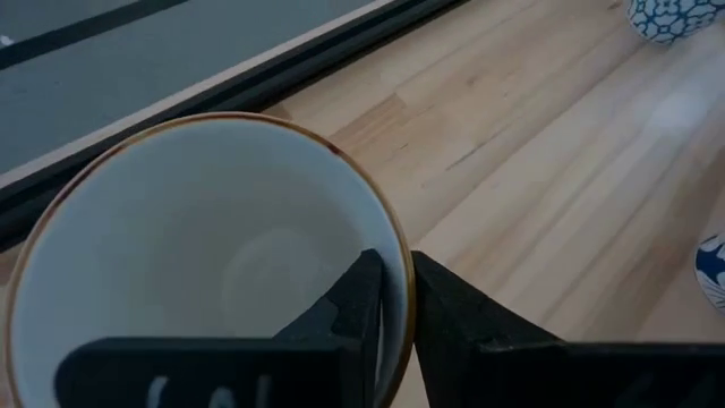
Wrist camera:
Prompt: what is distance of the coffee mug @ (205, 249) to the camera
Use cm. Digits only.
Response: 12.3

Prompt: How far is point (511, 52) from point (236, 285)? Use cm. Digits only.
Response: 30.5

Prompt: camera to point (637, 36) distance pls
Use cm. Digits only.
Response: 36.7

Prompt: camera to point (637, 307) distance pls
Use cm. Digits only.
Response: 25.3

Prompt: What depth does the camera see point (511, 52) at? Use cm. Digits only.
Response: 32.0

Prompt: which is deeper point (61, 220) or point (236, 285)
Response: point (236, 285)

